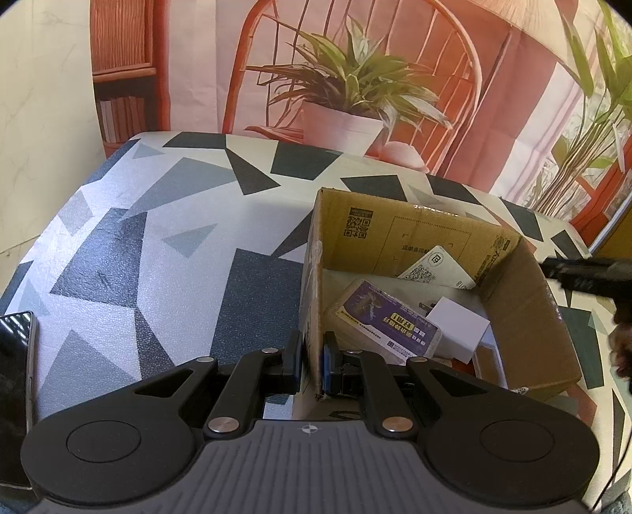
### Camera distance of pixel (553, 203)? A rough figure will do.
512 mm

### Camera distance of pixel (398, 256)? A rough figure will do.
256 mm

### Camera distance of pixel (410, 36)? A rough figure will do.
333 mm

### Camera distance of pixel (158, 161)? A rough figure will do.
398 mm

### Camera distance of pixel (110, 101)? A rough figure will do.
440 mm

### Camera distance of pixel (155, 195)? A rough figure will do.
342 mm

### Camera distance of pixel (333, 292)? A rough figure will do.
257 mm

